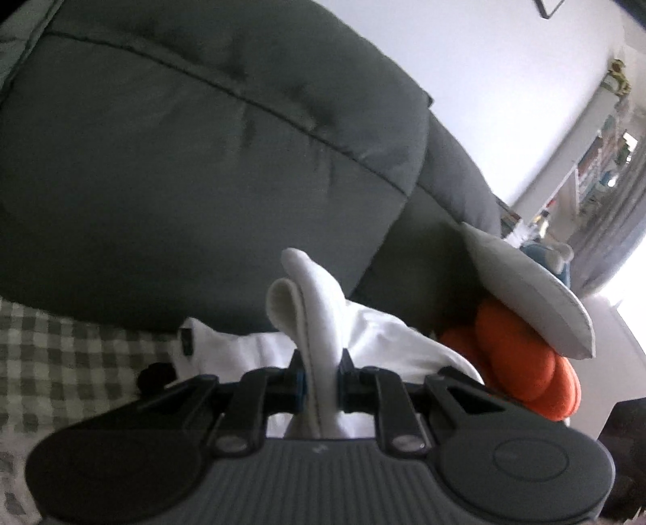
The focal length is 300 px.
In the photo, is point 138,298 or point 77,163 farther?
point 138,298

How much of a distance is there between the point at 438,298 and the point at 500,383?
0.230m

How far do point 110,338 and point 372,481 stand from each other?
319mm

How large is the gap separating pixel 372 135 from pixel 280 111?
0.441 feet

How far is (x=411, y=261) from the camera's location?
550mm

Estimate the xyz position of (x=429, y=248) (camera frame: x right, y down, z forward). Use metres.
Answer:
(0.215, -0.068, 0.563)

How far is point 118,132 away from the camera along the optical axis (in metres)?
0.209

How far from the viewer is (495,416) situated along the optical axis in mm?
65

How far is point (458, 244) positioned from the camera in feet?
1.989

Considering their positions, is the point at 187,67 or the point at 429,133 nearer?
the point at 187,67

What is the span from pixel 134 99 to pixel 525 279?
2.178 feet

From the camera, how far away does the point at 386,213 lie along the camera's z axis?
437 mm

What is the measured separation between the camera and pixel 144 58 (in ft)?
0.661

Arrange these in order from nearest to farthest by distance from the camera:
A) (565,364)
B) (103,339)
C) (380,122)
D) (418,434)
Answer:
(418,434) → (103,339) → (380,122) → (565,364)

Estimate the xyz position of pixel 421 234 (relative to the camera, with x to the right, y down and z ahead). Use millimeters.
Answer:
(194, -92, 546)

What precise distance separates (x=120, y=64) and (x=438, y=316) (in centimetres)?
70.8

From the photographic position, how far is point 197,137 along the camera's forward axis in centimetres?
25.2

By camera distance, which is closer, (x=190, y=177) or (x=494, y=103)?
(x=190, y=177)

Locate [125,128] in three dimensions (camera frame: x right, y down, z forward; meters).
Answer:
(-0.182, -0.145, 0.212)

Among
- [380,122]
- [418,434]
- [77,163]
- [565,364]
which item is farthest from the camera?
[565,364]

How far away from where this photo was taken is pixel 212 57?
237 mm

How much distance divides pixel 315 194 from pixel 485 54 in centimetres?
68.5

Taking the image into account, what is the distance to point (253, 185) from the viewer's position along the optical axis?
297 millimetres
